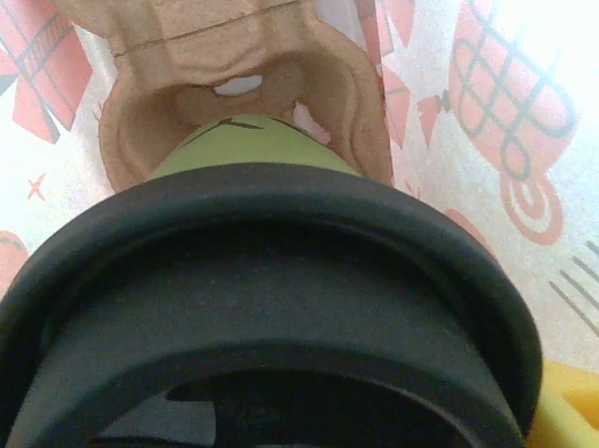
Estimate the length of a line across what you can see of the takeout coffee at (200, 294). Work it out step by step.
Real size ≈ 7.0 cm
Opposite edges: (7, 294), (518, 294)
Apparent size = 518 - 7 = 511 px
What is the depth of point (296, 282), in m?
0.05
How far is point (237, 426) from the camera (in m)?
0.06
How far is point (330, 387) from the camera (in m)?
0.06
